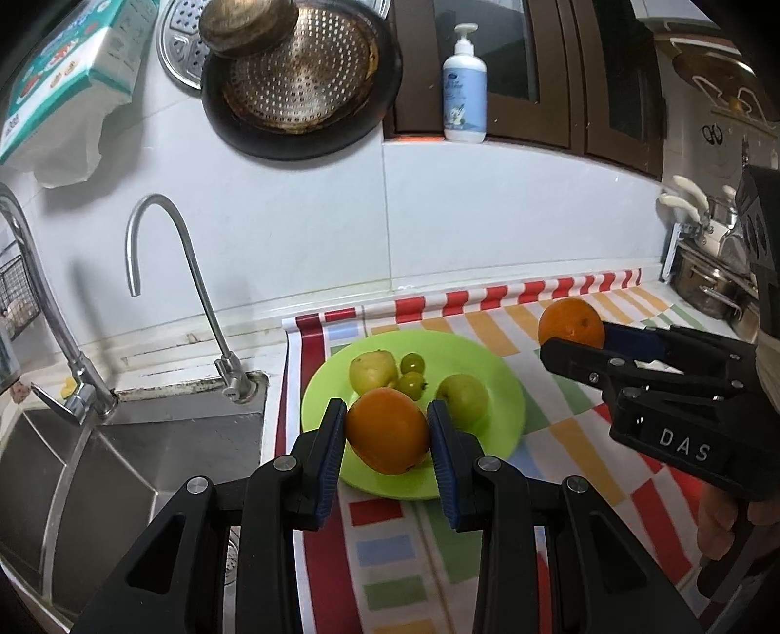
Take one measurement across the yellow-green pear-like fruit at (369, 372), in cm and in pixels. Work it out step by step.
Actual size ≈ 4.9 cm
Opposite edges: (348, 378), (396, 365)
Size in the image = √((396 - 348)² + (378 - 365)²) = 50 px
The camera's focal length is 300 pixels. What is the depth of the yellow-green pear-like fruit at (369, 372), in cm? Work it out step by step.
Distance = focal length · actual size / size in the image = 300 · 4.9 / 50 = 29.4 cm
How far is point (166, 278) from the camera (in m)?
0.33
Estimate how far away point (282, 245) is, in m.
0.35
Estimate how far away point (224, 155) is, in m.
0.27
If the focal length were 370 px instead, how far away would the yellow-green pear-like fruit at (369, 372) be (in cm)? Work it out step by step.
Distance = focal length · actual size / size in the image = 370 · 4.9 / 50 = 36.3 cm
